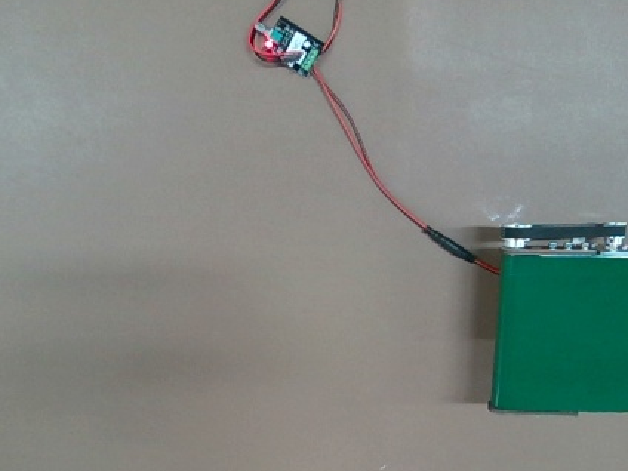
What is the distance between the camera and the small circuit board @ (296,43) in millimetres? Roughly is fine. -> 533mm
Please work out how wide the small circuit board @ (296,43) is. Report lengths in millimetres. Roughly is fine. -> 33mm
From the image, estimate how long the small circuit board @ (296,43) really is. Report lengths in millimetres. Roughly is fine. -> 48mm
